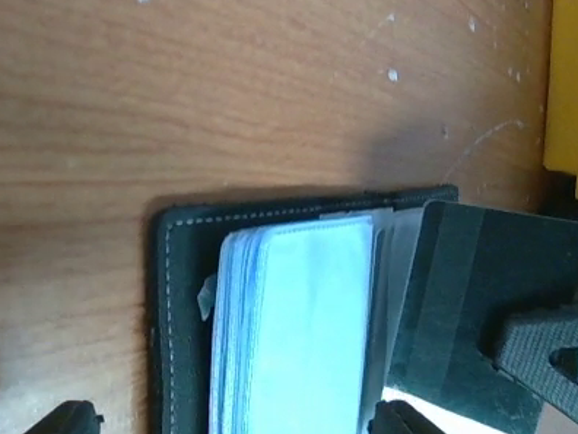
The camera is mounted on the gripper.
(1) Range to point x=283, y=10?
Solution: 14.8 centimetres
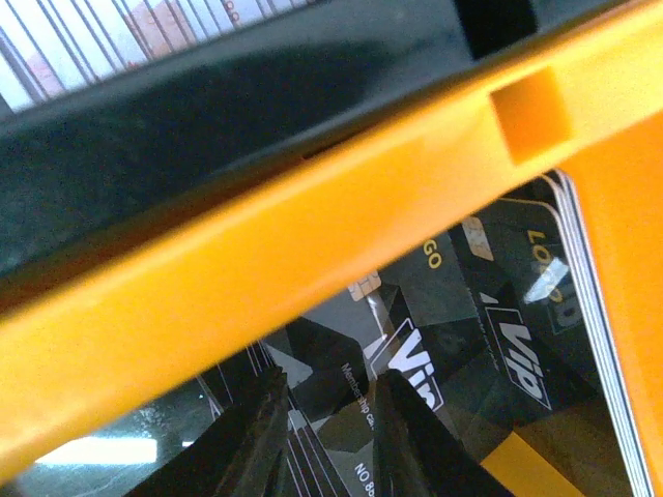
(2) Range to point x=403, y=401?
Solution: 7.2 centimetres
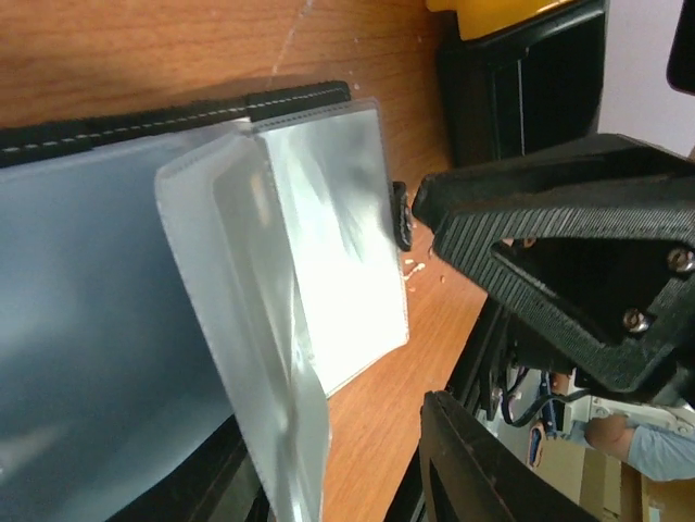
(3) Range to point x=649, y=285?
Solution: 12.0 centimetres
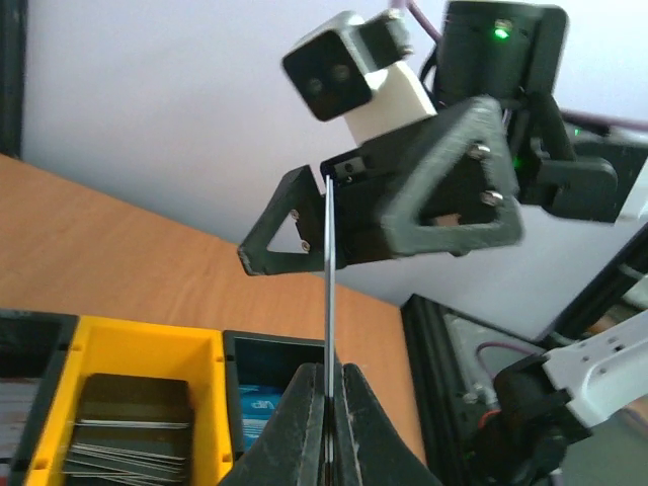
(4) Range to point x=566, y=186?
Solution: 24.9 centimetres
